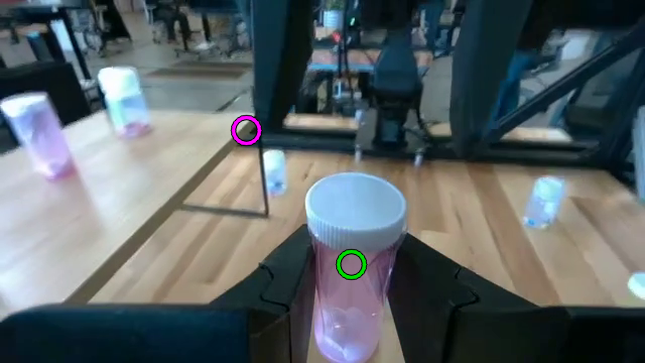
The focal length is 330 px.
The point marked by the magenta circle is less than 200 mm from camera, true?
Nope

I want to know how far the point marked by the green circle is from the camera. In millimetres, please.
85 mm

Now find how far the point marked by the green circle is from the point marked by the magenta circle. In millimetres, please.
300 mm

